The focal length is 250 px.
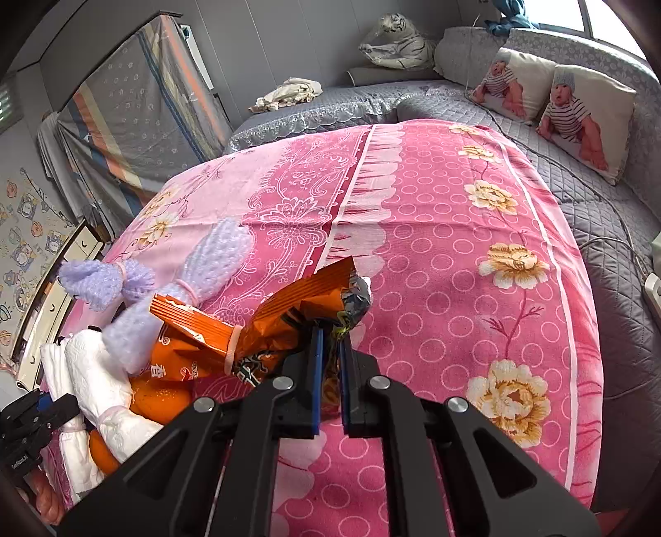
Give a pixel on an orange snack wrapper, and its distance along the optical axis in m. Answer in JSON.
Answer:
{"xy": [265, 326], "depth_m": 0.112}

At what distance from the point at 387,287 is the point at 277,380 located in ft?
0.332

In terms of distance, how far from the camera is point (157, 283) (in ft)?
0.799

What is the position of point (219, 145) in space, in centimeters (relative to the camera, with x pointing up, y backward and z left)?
(92.2, -160.8, 82.7)

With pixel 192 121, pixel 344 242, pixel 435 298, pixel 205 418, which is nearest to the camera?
pixel 205 418

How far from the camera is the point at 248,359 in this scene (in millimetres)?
114

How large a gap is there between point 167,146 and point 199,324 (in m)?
2.077

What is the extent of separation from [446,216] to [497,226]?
42 millimetres

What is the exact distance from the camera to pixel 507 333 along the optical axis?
0.112 meters

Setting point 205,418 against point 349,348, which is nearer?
point 205,418

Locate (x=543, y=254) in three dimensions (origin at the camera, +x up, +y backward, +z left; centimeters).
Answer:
(1.1, -13.8, -15.7)

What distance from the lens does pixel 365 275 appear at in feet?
0.565

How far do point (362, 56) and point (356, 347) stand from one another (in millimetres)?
2289

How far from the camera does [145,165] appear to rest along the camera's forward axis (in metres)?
1.577

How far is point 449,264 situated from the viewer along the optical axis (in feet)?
0.500

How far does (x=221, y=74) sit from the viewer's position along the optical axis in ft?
5.108

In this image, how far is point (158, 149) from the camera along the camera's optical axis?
151.2cm
